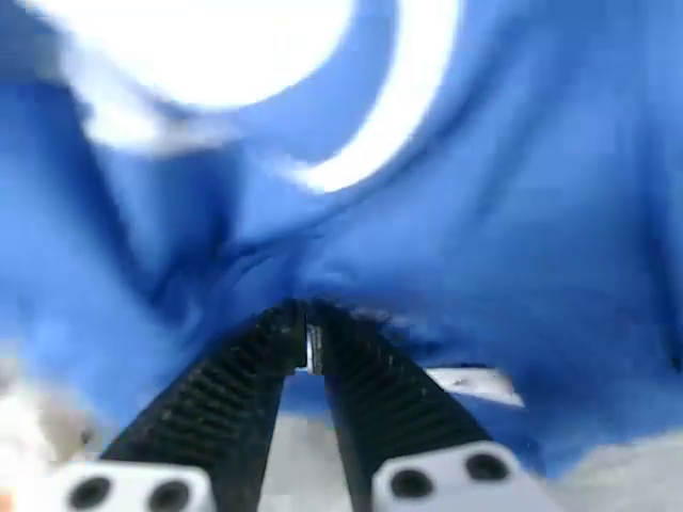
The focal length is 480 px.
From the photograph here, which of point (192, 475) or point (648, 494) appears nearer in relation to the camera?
point (192, 475)

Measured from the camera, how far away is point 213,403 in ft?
0.305

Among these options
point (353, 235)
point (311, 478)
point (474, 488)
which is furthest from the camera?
point (311, 478)

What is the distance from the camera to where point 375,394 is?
0.097m

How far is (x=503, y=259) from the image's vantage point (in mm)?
116

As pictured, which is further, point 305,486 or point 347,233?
point 305,486

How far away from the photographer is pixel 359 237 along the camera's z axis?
121 millimetres

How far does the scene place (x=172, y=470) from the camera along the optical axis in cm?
7.4

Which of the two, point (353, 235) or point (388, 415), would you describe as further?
point (353, 235)

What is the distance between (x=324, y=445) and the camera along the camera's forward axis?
0.149 m

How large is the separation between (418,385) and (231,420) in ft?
0.122

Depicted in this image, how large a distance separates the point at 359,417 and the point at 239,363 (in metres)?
0.029

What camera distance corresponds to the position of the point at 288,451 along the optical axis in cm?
15.5

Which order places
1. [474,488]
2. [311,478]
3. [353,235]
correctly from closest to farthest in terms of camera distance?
[474,488], [353,235], [311,478]

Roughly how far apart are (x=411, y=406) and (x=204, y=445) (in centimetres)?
3.8

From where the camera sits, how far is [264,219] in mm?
121

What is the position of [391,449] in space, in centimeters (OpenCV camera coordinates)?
(1.0, 3.4, 8.3)

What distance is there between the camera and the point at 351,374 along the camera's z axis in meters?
0.103

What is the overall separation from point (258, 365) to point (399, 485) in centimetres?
4.1

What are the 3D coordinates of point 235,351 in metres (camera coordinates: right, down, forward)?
(-0.022, 0.023, 0.108)

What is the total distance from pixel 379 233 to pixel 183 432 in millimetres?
62

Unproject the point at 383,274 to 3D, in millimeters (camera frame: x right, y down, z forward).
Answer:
(12, 6, 124)
